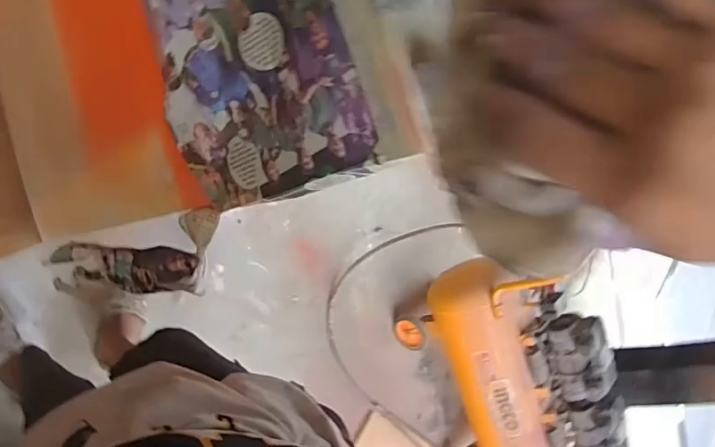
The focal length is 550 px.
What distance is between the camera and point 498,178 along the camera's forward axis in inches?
8.18

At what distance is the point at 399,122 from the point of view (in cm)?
31.0

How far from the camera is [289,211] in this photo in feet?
5.39

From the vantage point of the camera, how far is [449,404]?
6.842 feet

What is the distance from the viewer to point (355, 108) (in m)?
0.33

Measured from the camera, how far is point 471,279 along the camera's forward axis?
1.71 meters

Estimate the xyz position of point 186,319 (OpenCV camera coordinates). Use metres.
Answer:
(-0.439, 0.257, 1.357)

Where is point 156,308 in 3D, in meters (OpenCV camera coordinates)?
(-0.508, 0.229, 1.321)

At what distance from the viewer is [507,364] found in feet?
5.53

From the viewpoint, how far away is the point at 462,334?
1755 mm

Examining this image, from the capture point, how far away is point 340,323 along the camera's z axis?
1.76 metres
